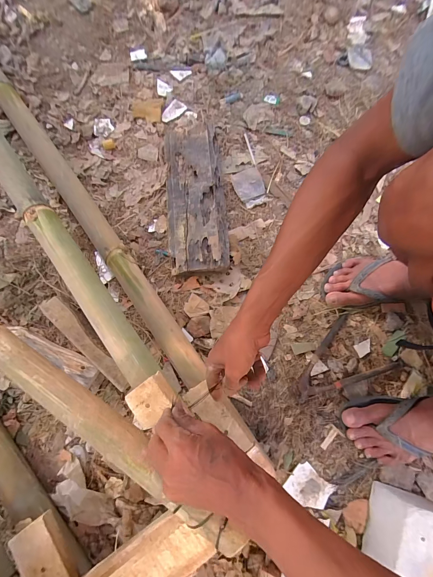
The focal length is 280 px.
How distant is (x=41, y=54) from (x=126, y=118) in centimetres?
36.1

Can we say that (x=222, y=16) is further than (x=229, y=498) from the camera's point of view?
Yes

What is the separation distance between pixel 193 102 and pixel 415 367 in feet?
2.870

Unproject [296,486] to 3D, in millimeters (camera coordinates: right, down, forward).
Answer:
(148, 366, 493)

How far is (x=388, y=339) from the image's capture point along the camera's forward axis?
581 mm

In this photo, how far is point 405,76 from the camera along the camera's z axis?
0.265 meters

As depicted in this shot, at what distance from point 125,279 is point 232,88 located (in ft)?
2.067

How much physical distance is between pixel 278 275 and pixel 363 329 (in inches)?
13.66

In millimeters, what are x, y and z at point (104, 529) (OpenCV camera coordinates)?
(-207, 446, 494)

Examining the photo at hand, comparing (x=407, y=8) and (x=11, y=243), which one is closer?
(x=11, y=243)

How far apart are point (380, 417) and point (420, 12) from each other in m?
1.120

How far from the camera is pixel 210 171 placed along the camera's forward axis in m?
0.669

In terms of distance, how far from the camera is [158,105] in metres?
0.807

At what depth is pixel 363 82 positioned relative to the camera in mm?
801

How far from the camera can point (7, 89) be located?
0.761m

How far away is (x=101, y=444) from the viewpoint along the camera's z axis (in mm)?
369

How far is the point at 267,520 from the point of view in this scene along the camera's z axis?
0.865 ft

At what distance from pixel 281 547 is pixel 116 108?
3.287 ft

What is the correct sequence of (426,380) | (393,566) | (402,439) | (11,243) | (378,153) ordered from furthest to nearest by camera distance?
(11,243)
(426,380)
(402,439)
(393,566)
(378,153)

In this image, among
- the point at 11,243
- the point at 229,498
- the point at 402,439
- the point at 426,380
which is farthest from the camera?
the point at 11,243

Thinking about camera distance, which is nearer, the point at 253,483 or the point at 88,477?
the point at 253,483

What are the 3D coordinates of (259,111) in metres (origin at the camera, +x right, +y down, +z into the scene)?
(0.119, -0.481, 0.796)

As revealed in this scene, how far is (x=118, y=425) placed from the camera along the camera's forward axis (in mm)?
386
